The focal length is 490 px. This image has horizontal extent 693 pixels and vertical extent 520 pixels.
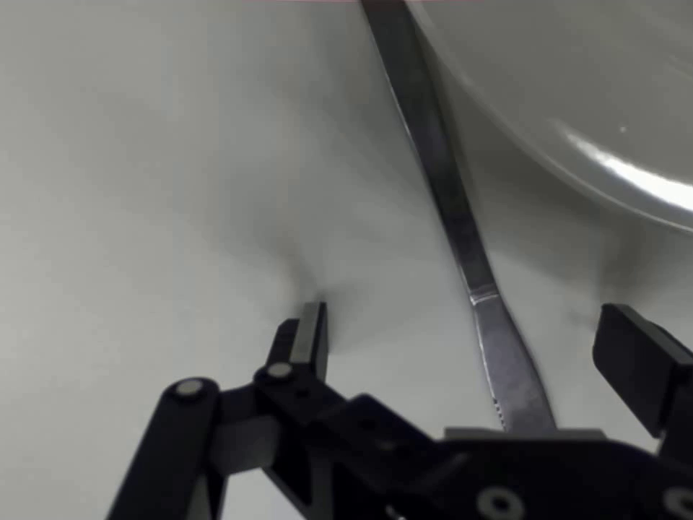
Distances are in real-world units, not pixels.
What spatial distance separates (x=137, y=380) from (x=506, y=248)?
0.125 meters

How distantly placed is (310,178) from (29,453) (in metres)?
0.131

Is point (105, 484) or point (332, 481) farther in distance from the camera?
point (105, 484)

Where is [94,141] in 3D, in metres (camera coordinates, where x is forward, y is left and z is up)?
(0.140, 0.070, 0.033)

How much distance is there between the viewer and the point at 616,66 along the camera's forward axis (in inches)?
4.88

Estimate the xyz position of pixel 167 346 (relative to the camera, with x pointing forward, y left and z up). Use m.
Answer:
(0.158, 0.056, -0.027)

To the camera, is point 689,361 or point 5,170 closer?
point 689,361

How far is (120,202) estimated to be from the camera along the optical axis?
0.145 m

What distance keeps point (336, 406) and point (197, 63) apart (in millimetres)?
98

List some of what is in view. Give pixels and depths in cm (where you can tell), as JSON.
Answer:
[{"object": "clear plate", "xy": [665, 123]}, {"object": "metal table knife", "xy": [439, 169], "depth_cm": 14.4}]

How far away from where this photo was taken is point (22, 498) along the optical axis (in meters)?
0.172

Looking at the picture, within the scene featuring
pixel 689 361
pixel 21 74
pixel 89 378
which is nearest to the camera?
pixel 689 361

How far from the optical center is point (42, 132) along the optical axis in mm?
139

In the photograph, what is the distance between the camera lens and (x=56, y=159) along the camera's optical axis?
14.1 centimetres

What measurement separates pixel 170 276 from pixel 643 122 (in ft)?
0.456

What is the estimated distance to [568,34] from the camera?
0.392ft

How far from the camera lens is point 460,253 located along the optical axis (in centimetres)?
15.2

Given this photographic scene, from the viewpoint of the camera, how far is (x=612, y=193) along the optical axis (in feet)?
0.406
